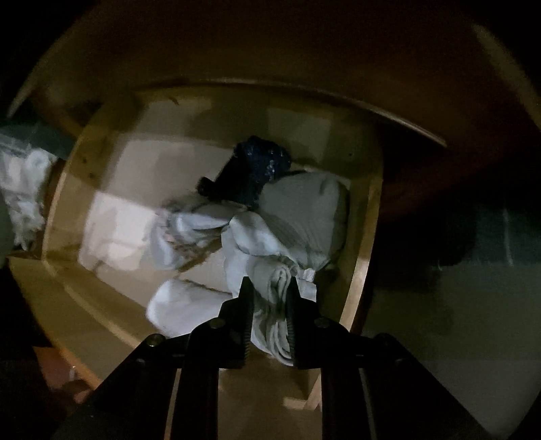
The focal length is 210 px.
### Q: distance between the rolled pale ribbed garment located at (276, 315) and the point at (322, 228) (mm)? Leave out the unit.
79

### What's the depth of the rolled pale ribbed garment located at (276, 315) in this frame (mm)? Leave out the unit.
112

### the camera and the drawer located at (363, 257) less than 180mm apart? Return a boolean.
True

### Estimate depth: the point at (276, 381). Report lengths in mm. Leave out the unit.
139

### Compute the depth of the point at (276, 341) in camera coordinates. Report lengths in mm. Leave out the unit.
110

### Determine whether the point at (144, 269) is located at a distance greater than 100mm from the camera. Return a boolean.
True

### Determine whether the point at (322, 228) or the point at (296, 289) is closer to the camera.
point at (296, 289)

